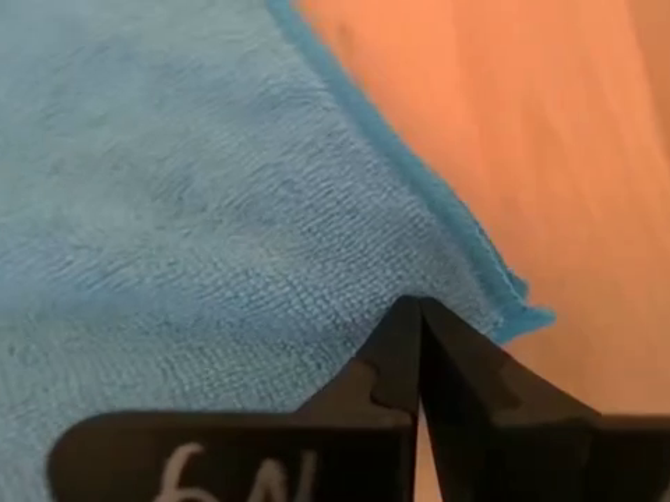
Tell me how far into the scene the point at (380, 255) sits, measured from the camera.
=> 10cm
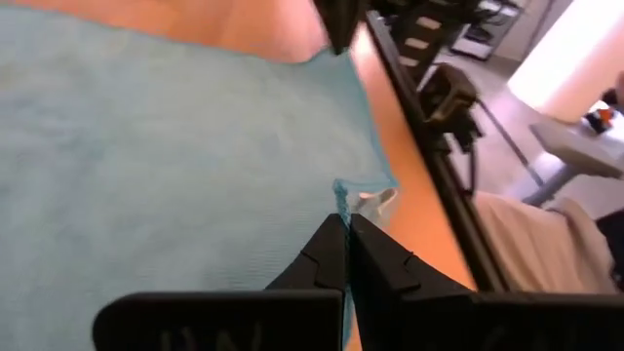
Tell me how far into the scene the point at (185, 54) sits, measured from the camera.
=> 27cm
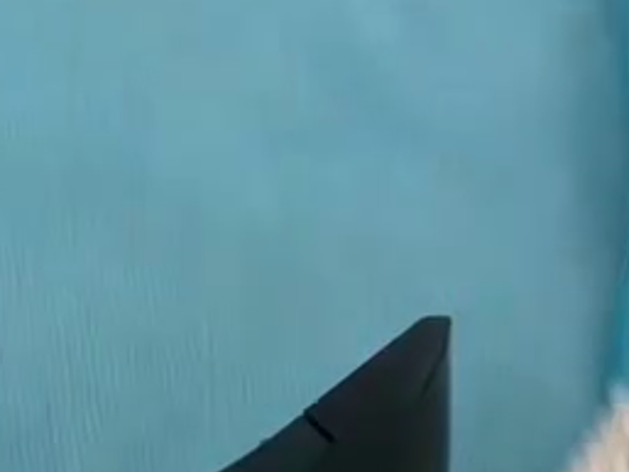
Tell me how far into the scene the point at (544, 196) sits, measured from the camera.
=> 17cm
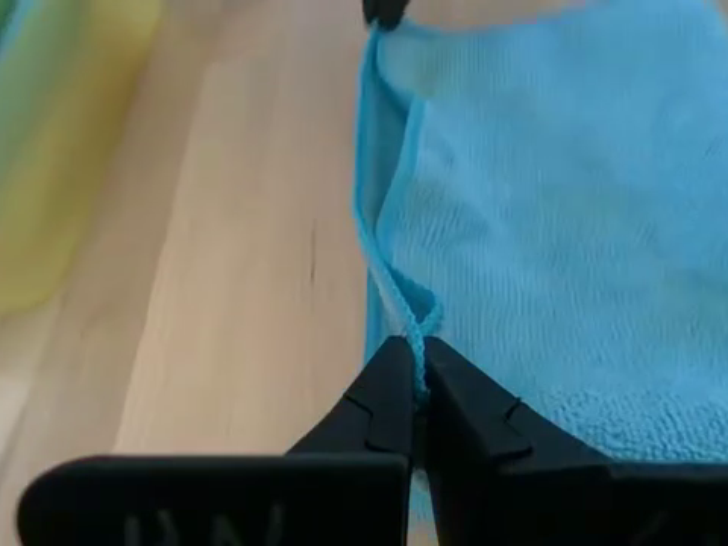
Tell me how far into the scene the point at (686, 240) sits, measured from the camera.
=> 16cm
